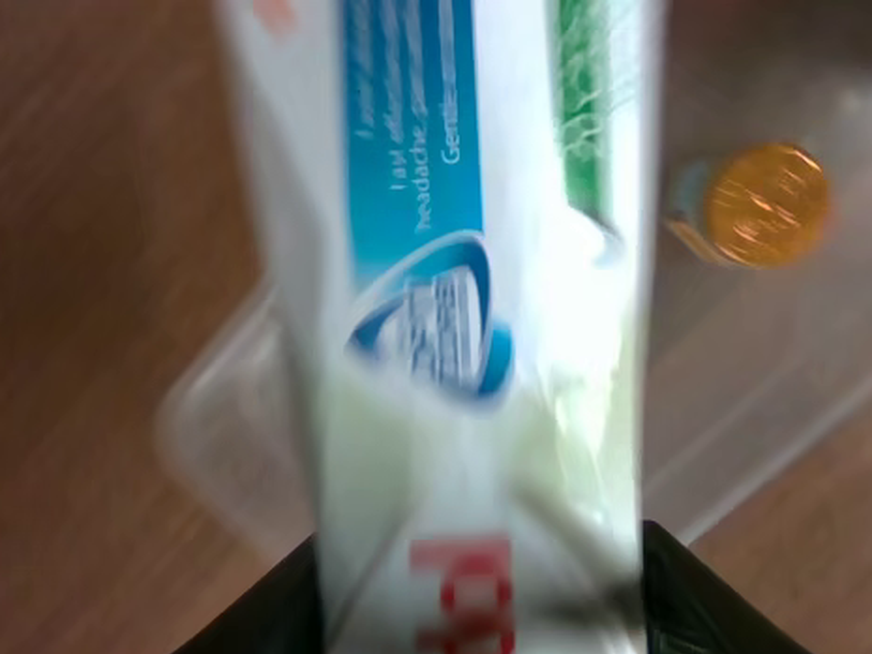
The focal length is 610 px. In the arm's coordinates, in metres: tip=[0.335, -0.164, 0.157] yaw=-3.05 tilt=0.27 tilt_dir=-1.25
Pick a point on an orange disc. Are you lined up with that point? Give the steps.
Orange disc: at (766, 203)
Spot straight below the gripper: (519, 343)
Gap right in the picture ≈ 0.080 m
Gap up in the picture ≈ 0.057 m
Picture right, in the arm's axes = (cos(yaw), sin(yaw)) = (cos(-3.05), sin(-3.05)) = (-0.996, -0.091)
Picture up, in the arm's axes = (-sin(yaw), cos(yaw)) = (0.091, -0.996)
Move = gap right × picture right + gap up × picture up = 0.080 × (-0.996, -0.091) + 0.057 × (0.091, -0.996) = (-0.074, -0.064) m
Target = tip + move = (0.335, -0.164) + (-0.074, -0.064) = (0.261, -0.228) m
Distance to move = √((-0.074)² + (-0.064)²) = 0.098 m
Lined up (within 0.02 m)? 0.098 ≥ 0.02, so no
